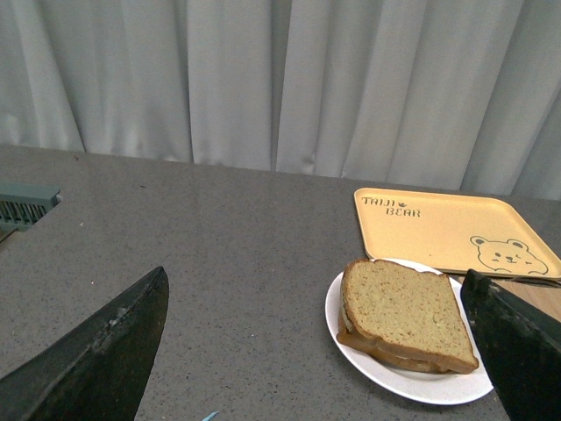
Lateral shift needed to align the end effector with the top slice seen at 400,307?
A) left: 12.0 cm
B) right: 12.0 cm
B)
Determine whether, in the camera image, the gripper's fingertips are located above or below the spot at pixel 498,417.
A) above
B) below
A)
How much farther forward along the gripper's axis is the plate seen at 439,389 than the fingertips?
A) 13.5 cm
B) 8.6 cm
A)
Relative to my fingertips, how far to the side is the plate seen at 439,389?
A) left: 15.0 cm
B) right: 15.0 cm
B)
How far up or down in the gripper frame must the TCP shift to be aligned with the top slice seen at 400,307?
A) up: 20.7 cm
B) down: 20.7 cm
B)
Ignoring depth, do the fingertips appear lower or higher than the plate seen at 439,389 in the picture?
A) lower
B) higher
B)
